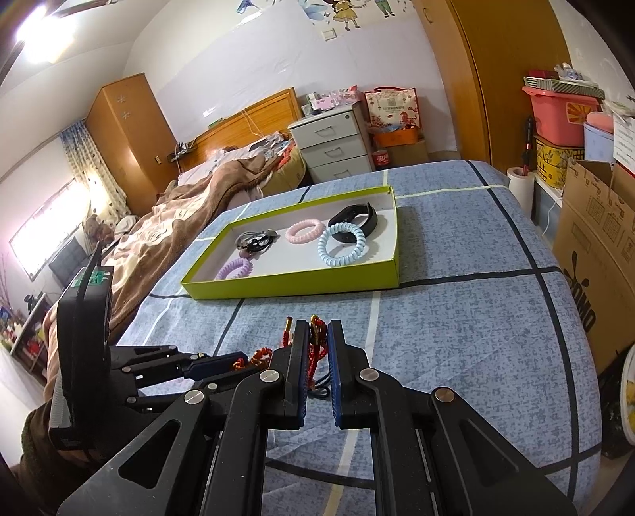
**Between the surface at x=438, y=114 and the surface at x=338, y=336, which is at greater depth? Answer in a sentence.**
As for the surface at x=438, y=114 and the surface at x=338, y=336, the farther away is the surface at x=438, y=114.

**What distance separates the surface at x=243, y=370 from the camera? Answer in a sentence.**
From the viewpoint of this photo, the surface at x=243, y=370 is 17.3 centimetres away.

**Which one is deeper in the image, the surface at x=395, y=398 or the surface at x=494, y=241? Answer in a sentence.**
Between the surface at x=395, y=398 and the surface at x=494, y=241, the one that lies farther from the camera is the surface at x=494, y=241.

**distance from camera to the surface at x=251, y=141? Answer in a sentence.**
The distance from the camera to the surface at x=251, y=141 is 175.7 centimetres.

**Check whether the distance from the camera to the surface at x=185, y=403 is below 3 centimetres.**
no

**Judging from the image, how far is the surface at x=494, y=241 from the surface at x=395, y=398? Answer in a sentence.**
The distance separating the surface at x=494, y=241 and the surface at x=395, y=398 is roughly 21.3 centimetres.

